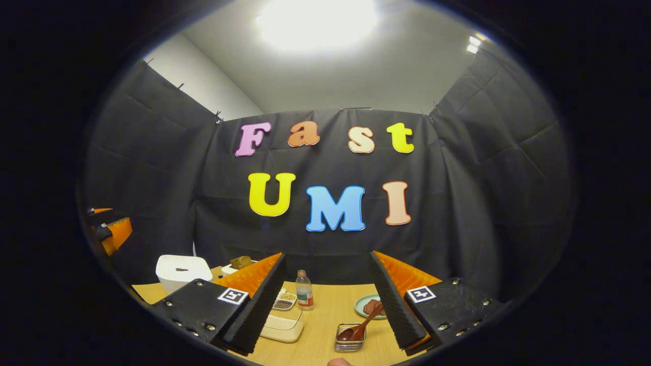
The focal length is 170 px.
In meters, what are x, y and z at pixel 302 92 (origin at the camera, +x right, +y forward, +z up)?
(-0.435, 2.501, 1.913)

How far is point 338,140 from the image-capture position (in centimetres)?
112.8

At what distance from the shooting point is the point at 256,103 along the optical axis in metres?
2.884

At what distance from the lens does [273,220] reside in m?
0.994

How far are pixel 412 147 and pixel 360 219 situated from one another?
2.342ft

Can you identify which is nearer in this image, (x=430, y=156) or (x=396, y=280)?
(x=396, y=280)

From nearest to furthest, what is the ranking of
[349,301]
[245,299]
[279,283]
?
[245,299], [279,283], [349,301]

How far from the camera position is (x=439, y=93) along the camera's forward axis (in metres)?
1.704

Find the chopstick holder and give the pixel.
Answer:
(348,339)

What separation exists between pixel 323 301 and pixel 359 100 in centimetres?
302.8

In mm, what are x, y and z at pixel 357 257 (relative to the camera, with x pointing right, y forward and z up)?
(186, 881, -494)

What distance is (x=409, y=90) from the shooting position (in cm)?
190.4

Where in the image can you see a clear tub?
(284,327)

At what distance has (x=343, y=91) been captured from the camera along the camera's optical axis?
2323 millimetres

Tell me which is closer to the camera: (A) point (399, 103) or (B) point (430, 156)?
(B) point (430, 156)

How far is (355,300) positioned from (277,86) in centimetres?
337.5

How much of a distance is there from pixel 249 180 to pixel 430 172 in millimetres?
1283

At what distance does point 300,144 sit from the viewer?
1132 mm

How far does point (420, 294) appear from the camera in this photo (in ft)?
0.199
